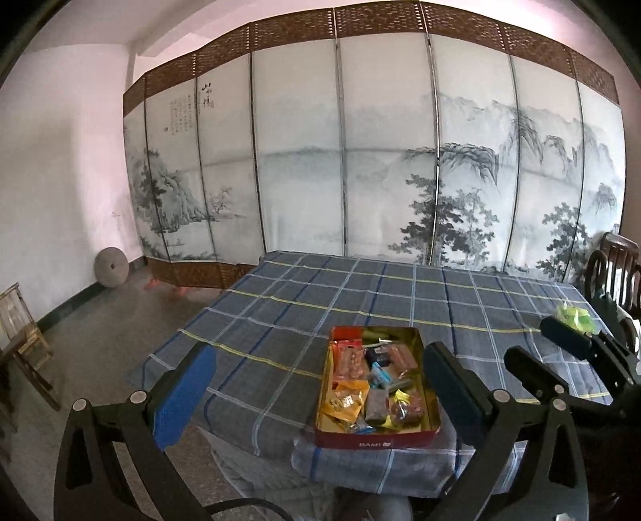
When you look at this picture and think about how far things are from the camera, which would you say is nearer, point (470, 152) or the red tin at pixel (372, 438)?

red tin at pixel (372, 438)

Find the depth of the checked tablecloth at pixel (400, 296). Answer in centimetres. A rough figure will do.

66

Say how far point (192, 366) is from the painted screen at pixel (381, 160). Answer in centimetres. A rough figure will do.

126

